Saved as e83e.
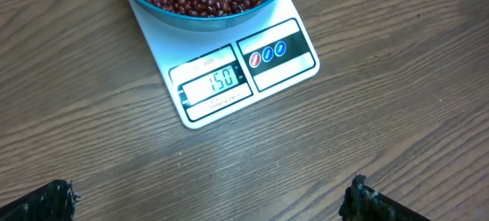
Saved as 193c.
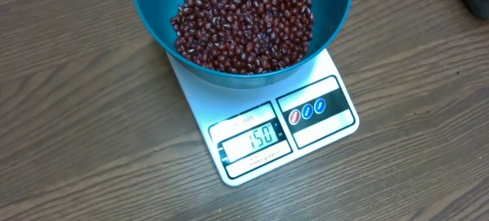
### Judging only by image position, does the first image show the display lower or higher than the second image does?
Higher

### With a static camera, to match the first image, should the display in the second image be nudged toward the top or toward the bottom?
Toward the top

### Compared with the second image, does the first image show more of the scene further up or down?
Down

